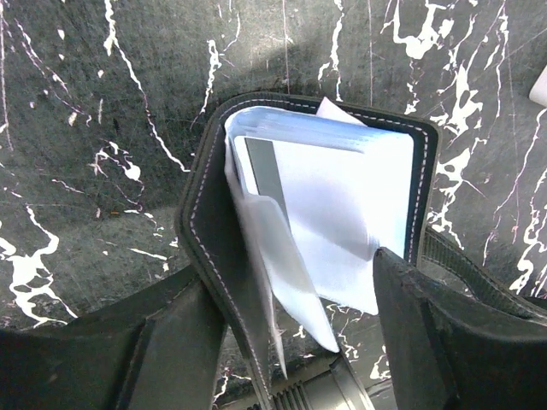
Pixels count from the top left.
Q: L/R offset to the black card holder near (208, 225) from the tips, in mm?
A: left by 25 mm
